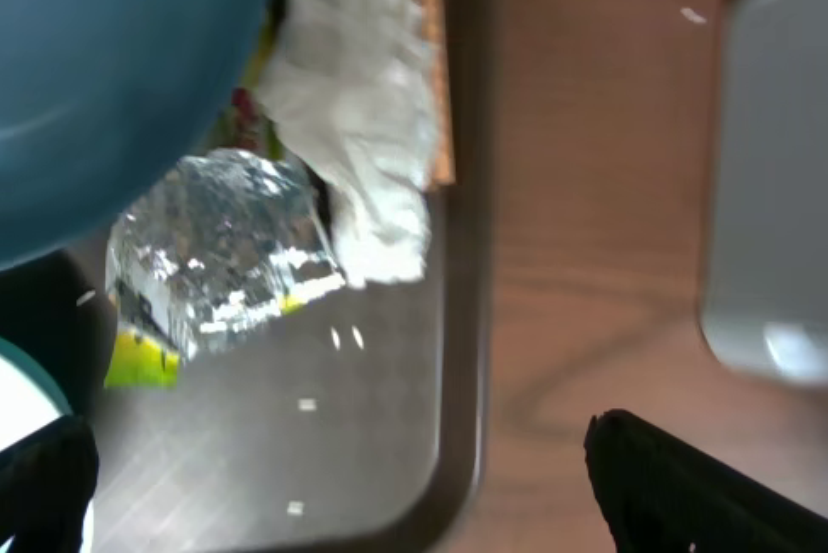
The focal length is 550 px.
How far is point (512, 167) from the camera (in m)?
0.234
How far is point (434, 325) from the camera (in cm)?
22.6
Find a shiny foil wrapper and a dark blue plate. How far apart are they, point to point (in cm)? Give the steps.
Shiny foil wrapper: pixel (221, 261), depth: about 18.7 cm
Dark blue plate: pixel (21, 67), depth: about 18.0 cm
Gap in the image plane: about 9.1 cm
Depth gap = 18.7 - 18.0 = 0.7 cm
Distance = sqrt(gap in the image plane^2 + depth gap^2) = sqrt(9.1^2 + 0.7^2) = 9.1 cm
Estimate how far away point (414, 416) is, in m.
0.226
